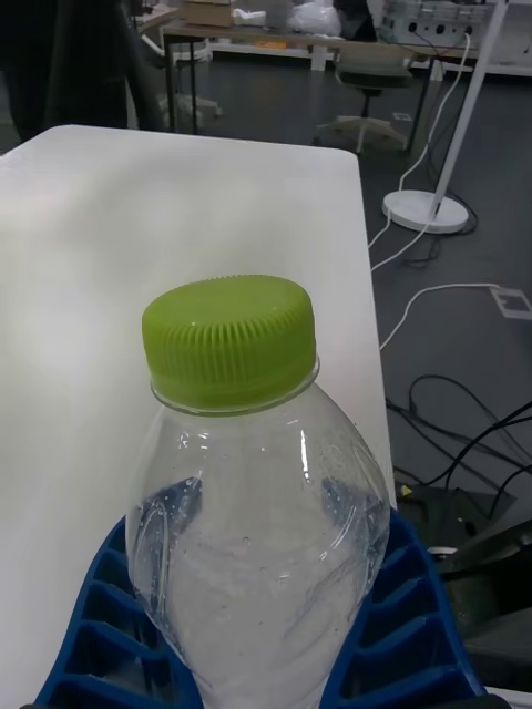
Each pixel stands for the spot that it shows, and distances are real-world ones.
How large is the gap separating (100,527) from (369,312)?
32.0cm

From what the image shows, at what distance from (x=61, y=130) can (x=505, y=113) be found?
454.9cm

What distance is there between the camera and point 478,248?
2144 millimetres

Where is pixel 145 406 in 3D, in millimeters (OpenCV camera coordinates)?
(-94, 39, 347)

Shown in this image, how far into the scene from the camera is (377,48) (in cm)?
227.2

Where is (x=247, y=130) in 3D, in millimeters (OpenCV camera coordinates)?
(-132, -1806, 3459)

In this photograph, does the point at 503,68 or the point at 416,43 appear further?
the point at 503,68

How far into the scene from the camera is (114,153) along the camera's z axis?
761 millimetres

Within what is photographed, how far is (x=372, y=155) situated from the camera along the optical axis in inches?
122.39

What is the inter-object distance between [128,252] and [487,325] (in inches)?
61.01

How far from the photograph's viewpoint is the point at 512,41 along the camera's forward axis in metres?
4.450

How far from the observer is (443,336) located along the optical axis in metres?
1.620

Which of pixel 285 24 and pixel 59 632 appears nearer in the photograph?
pixel 59 632

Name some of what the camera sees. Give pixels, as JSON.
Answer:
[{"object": "lime-green cap", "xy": [227, 338]}]

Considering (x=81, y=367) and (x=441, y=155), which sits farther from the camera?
(x=441, y=155)

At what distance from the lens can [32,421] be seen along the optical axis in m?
0.329

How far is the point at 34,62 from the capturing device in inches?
55.45

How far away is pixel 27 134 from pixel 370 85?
2.240 meters
